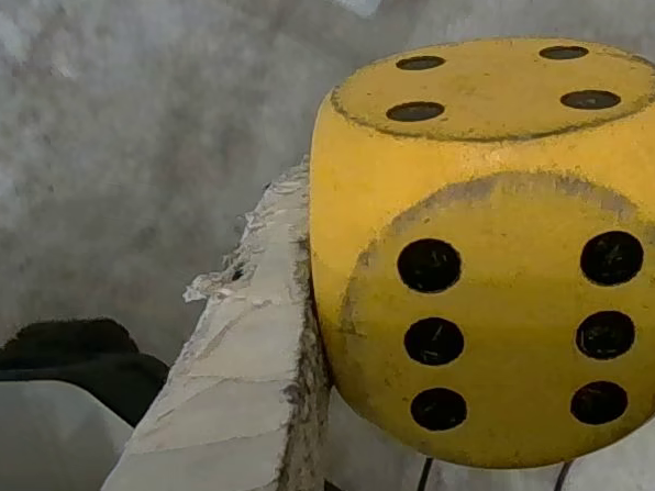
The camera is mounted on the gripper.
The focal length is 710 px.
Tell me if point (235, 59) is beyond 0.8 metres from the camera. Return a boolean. false
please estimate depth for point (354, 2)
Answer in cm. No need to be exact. 56 centimetres
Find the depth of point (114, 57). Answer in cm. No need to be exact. 66 centimetres
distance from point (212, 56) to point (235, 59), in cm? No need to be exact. 2 centimetres
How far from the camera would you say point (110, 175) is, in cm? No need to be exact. 66 centimetres
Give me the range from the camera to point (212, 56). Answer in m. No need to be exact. 0.64 metres
